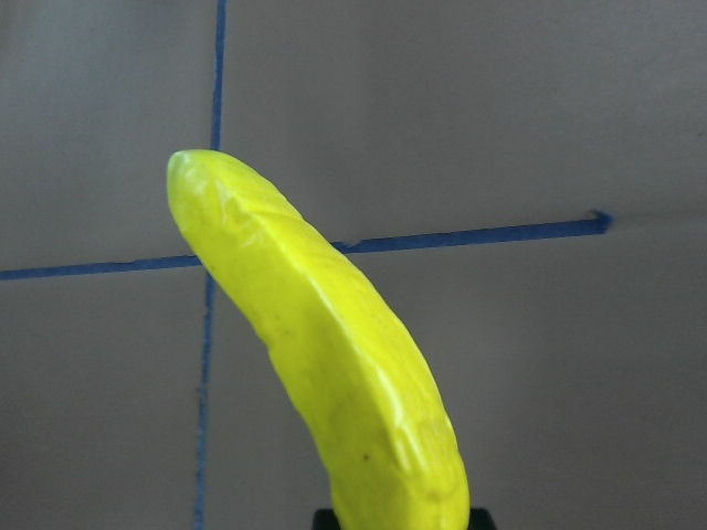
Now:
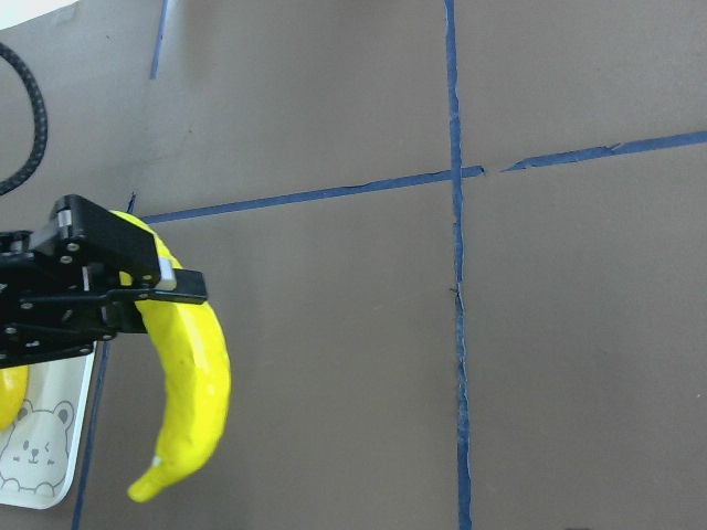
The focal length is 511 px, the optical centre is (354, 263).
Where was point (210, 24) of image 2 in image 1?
[9, 57]
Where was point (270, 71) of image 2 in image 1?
[57, 119]
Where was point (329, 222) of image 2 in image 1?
[98, 301]
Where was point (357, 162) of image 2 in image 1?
[126, 236]
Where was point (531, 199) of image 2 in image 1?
hidden
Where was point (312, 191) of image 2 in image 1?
[86, 264]
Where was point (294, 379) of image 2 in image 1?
[61, 469]
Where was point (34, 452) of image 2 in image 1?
out of view
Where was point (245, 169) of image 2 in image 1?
[31, 232]
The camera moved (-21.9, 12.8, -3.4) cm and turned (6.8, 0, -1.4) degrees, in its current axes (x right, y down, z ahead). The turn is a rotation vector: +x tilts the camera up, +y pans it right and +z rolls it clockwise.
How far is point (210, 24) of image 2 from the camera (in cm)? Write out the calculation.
In image 1: (9, 57)
Lens distortion: small
Corrected for the turn = (9, 57) rotated by (-6.8, 0, 1.4) degrees = (27, 117)
Disparity in x = 27 - 210 = -183 px
Pixels from centre = 27 - 354 = -327 px
Depth = (focal length * move right - pixels from centre * move ahead) / disparity = (511 * (-21.9) - (-327) * (-3.4)) / (-183) = (-11190.9 - 1111.8) / (-183) = -12302.7 / (-183) = 67.2 cm
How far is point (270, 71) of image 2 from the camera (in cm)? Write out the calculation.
In image 1: (57, 119)
Lens distortion: small
Corrected for the turn = (57, 119) rotated by (-6.8, 0, 1.4) degrees = (68, 176)
Disparity in x = 68 - 270 = -202 px
Pixels from centre = 68 - 354 = -286 px
Depth = (focal length * move right - pixels from centre * move ahead) / disparity = (511 * (-21.9) - (-286) * (-3.4)) / (-202) = (-11190.9 - 972.4) / (-202) = -12163.3 / (-202) = 60.2 cm
